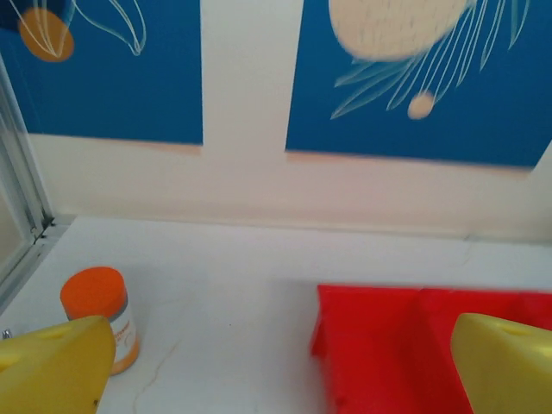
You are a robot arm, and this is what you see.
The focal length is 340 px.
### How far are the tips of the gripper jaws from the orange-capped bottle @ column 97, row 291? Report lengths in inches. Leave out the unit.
10

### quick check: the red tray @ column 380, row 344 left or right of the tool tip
right

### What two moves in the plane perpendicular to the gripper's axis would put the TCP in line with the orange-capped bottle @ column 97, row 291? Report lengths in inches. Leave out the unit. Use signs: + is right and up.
-6, -5

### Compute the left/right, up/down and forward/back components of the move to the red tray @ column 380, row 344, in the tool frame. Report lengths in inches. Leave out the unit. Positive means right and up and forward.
5, -10, 9

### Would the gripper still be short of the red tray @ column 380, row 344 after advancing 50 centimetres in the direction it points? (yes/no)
No

